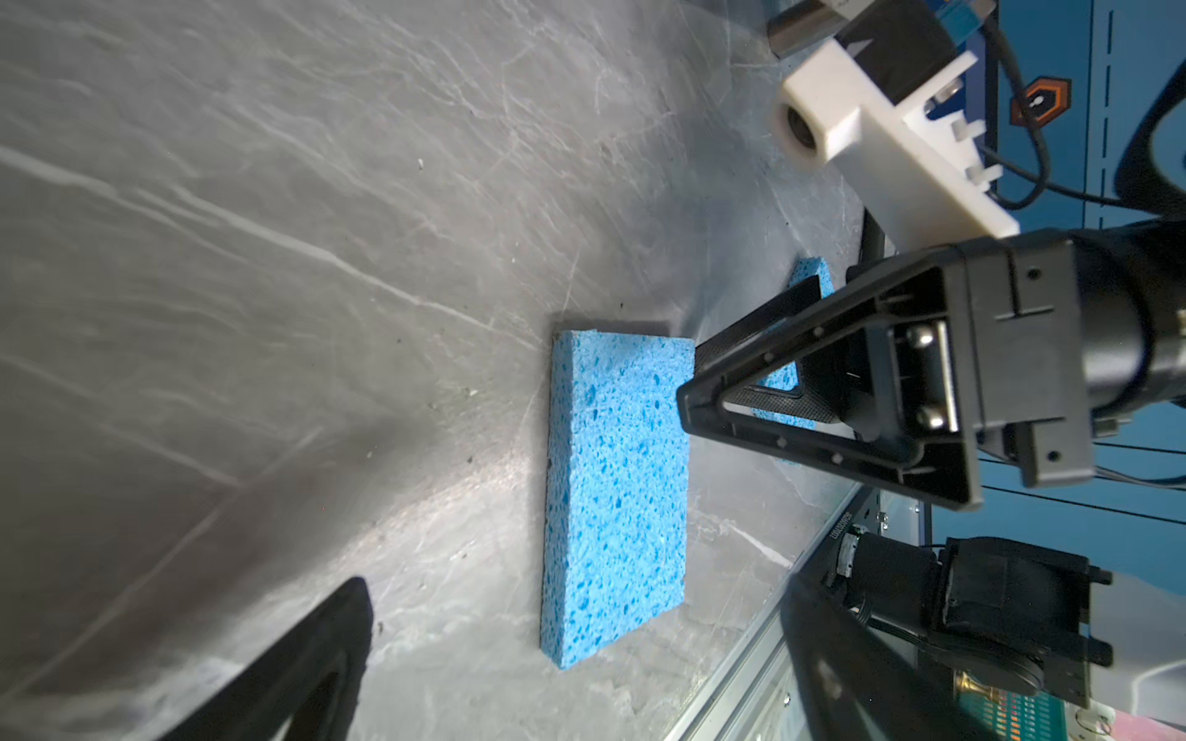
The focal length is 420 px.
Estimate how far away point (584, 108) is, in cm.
16.8
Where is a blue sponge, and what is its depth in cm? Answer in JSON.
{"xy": [615, 538], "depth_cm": 16.9}
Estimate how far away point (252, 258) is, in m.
0.102
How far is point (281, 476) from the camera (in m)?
0.107
